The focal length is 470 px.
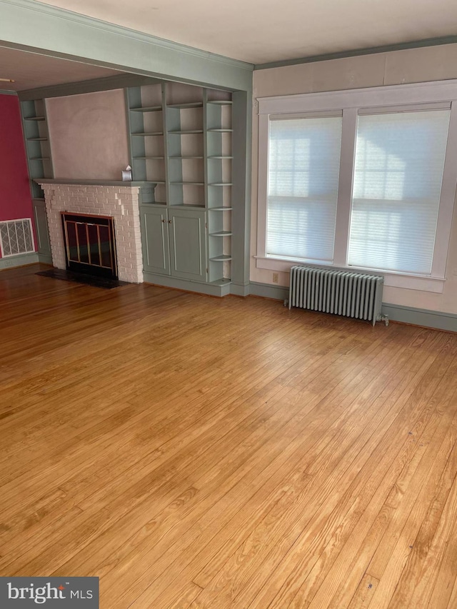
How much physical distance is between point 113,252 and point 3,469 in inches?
184

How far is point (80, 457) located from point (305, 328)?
2909 millimetres

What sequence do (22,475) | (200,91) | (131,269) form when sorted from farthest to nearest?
(131,269) → (200,91) → (22,475)

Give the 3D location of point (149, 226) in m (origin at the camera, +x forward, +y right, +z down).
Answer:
(6.69, -1.12, -1.10)

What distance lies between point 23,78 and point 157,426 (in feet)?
18.3

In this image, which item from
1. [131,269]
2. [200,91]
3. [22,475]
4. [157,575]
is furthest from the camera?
[131,269]

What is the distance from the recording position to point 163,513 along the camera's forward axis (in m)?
2.44

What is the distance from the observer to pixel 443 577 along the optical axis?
206 cm

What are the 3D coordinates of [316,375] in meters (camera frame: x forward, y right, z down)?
(4.01, 0.75, 0.61)

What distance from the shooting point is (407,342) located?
471 cm

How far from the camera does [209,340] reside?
15.7ft

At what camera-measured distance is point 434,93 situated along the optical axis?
177 inches

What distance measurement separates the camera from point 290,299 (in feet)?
18.7

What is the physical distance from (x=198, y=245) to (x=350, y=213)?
2031 mm

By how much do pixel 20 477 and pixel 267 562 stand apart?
1.49 m

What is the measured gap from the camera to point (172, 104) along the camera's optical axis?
606cm

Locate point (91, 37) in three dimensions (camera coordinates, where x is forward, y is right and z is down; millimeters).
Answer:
(3725, -1083, -2104)

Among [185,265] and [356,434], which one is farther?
[185,265]

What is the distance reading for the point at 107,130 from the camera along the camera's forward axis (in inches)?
268

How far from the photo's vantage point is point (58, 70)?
5.90m

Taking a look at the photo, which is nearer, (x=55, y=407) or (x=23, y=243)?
(x=55, y=407)

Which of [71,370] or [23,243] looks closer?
[71,370]

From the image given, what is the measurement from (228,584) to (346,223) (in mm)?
4110
